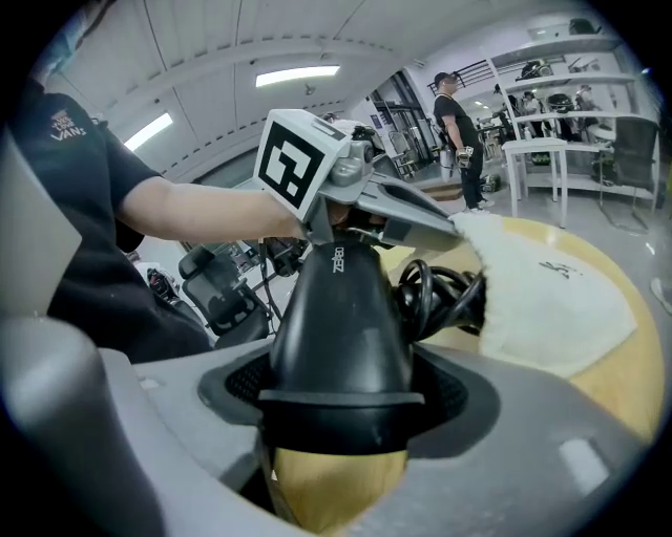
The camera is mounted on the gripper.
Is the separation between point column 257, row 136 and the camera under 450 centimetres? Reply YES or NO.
YES
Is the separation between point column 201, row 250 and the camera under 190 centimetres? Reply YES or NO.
YES
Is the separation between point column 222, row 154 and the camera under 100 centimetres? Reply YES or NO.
NO
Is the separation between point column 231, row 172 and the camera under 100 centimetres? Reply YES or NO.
NO
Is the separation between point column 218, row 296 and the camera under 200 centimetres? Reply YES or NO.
YES
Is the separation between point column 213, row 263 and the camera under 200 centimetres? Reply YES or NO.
YES
